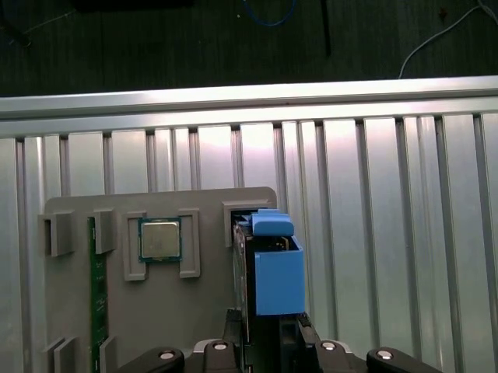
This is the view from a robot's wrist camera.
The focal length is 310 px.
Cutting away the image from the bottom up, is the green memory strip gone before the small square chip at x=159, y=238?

yes

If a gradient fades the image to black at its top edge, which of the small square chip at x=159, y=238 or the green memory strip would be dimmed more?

the small square chip

